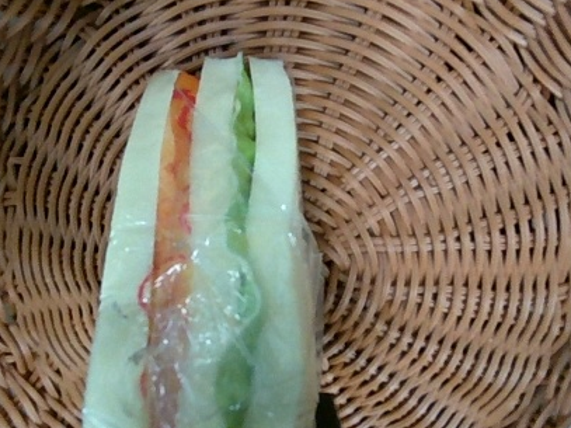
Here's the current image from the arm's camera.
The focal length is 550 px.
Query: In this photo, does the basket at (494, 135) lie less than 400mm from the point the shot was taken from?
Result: yes
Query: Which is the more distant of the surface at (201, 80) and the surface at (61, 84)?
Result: surface at (61, 84)
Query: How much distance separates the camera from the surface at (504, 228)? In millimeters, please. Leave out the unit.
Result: 183
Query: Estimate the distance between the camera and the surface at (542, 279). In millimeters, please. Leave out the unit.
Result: 187
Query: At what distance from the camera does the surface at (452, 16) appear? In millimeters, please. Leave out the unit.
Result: 173
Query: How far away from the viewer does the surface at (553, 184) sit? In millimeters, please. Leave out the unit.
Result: 179
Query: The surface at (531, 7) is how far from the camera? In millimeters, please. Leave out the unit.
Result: 156
